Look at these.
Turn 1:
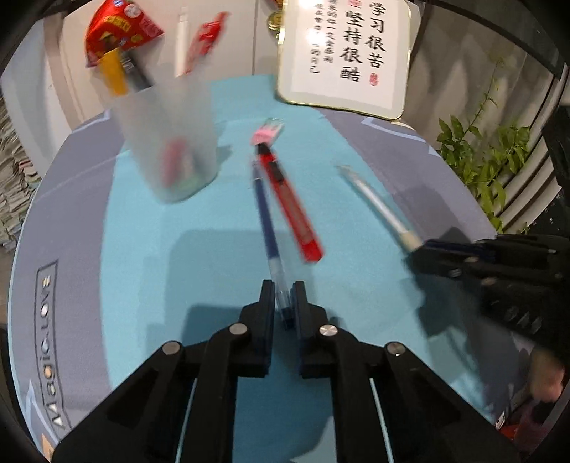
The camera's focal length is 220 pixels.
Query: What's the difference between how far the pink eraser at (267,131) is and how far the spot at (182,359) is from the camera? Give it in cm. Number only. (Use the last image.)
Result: 13.6
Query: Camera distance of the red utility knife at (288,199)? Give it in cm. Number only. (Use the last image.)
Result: 16.0
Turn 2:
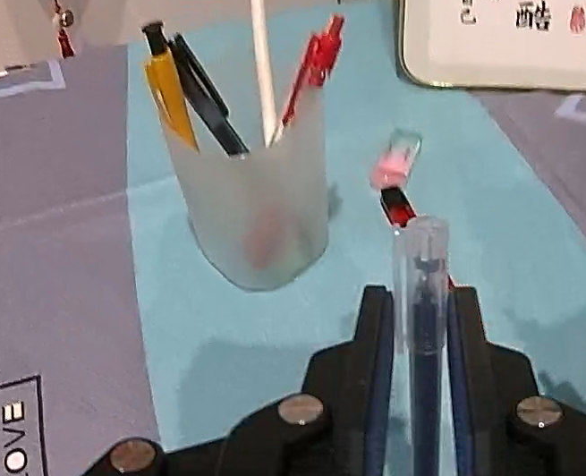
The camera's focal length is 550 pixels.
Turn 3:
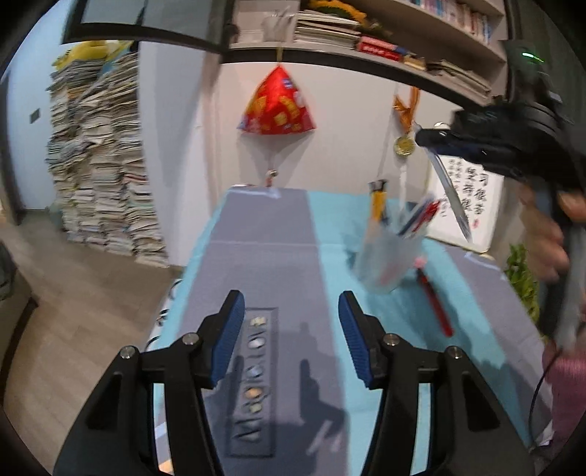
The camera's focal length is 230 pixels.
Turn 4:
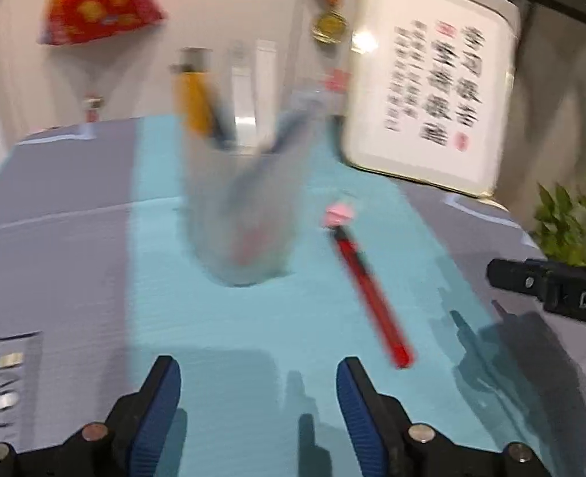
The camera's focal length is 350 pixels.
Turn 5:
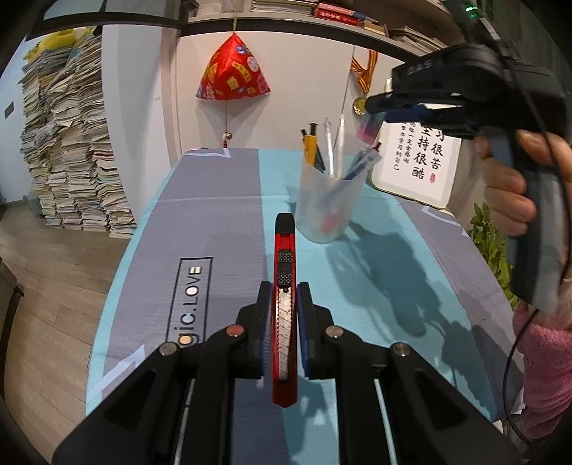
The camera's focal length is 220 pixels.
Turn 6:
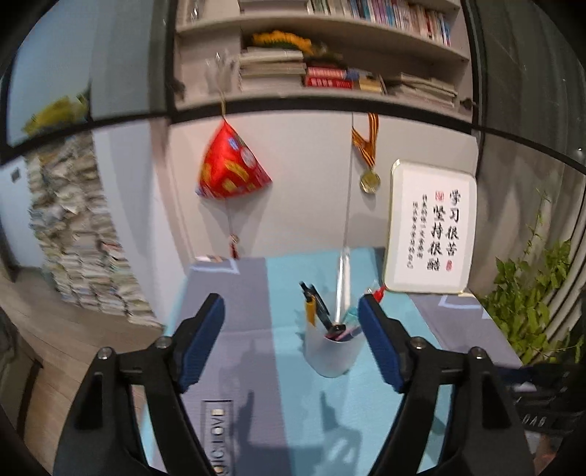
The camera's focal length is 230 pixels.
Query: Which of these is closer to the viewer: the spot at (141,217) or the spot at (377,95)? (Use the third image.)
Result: spot at (377,95)
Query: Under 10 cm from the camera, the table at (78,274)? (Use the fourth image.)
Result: no
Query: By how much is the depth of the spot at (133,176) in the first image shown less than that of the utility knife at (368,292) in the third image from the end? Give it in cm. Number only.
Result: 6.4
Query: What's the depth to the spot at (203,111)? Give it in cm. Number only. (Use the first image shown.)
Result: 11.9
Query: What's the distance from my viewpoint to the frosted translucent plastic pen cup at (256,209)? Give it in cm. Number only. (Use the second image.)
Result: 24.3
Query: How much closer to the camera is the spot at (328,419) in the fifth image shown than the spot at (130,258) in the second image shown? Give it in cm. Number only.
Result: 17.9
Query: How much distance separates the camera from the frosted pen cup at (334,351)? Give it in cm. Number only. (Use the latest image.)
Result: 21.6
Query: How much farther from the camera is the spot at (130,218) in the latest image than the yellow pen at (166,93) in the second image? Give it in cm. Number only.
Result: 33.1
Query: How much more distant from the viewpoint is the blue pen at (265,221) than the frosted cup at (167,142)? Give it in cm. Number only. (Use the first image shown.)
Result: 4.0
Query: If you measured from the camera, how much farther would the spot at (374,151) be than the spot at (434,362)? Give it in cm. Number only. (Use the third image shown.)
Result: 56.1
